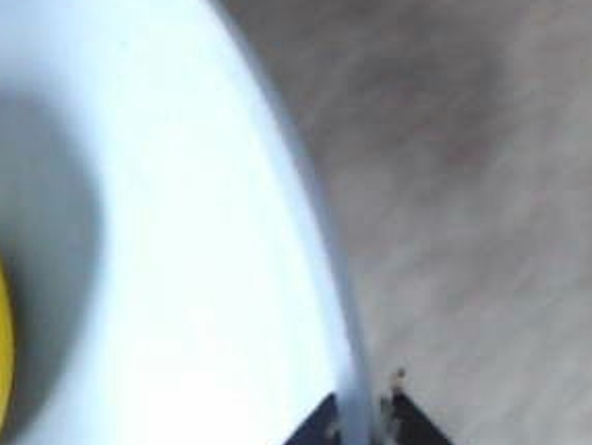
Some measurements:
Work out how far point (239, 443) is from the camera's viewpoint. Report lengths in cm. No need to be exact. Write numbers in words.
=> sixteen centimetres
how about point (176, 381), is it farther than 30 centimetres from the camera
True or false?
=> false
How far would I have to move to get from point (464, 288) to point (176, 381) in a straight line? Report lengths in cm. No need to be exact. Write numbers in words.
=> seven centimetres
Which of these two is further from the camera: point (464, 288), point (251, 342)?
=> point (464, 288)
